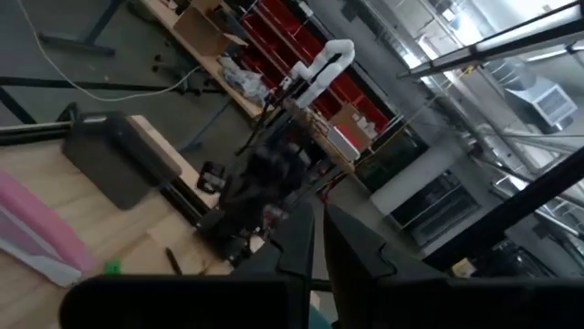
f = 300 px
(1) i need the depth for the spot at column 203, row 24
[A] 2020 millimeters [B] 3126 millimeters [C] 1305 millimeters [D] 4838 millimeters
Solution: [A]
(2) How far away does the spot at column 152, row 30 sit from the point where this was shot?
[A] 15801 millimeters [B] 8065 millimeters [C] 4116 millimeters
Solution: [C]
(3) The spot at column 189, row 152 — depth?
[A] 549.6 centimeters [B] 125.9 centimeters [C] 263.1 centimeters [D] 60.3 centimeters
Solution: [C]
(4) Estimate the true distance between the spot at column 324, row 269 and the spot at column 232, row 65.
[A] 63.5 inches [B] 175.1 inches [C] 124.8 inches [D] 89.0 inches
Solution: [D]
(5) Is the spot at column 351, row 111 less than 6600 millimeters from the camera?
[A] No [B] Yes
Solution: [B]
